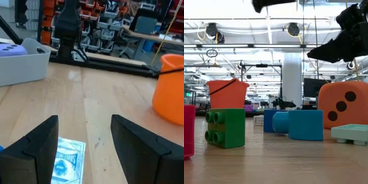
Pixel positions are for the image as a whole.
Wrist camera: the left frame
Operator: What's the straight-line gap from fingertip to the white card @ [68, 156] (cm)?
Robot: Roughly 16.2 cm.
